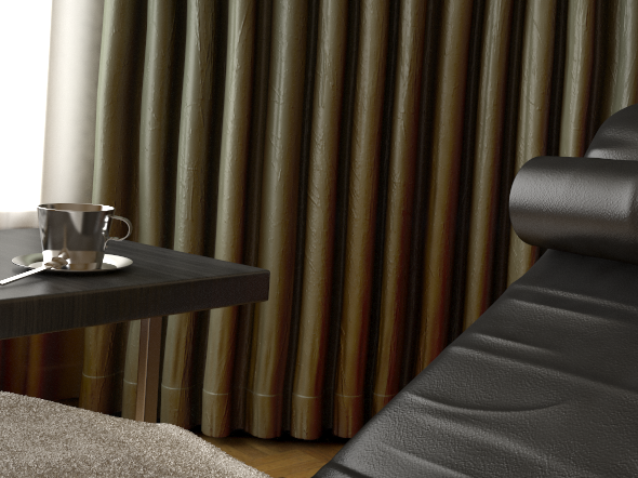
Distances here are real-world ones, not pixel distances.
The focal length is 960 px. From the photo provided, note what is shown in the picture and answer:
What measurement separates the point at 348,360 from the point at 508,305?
0.93 metres

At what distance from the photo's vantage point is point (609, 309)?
47.1 inches

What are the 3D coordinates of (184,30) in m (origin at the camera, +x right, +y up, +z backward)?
(-0.31, 0.48, -2.20)

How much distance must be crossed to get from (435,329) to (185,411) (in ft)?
1.93

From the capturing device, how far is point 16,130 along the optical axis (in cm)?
218

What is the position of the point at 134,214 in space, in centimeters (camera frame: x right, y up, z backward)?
(-43, 6, -228)

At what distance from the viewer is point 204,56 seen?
2117mm

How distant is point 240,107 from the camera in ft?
6.90

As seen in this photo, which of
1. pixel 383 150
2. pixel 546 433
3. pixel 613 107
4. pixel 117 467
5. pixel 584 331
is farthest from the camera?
pixel 383 150

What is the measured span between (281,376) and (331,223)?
361mm

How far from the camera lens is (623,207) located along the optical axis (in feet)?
3.83

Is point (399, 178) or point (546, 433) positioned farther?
point (399, 178)

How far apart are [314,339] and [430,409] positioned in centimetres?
101

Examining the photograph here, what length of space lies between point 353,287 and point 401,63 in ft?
1.69

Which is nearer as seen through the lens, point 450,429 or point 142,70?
point 450,429

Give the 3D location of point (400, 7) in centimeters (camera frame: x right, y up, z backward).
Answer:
(18, 52, -211)

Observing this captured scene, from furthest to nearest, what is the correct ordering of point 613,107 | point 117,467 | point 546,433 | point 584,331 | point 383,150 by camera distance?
1. point 383,150
2. point 613,107
3. point 584,331
4. point 546,433
5. point 117,467

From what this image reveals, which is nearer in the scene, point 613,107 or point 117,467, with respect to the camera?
point 117,467

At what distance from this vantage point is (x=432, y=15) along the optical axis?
7.13 feet

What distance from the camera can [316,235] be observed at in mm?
2137

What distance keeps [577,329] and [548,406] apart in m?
0.14

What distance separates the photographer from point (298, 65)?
82.6 inches

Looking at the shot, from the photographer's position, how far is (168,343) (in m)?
2.20
